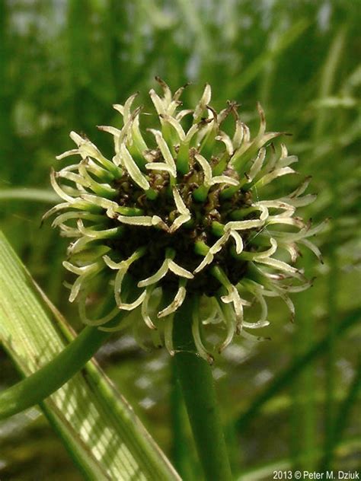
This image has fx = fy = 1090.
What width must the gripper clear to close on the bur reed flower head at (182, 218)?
~2.3 centimetres.

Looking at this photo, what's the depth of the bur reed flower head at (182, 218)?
~8.6 centimetres.

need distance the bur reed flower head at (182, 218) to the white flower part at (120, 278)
~0.7 centimetres.

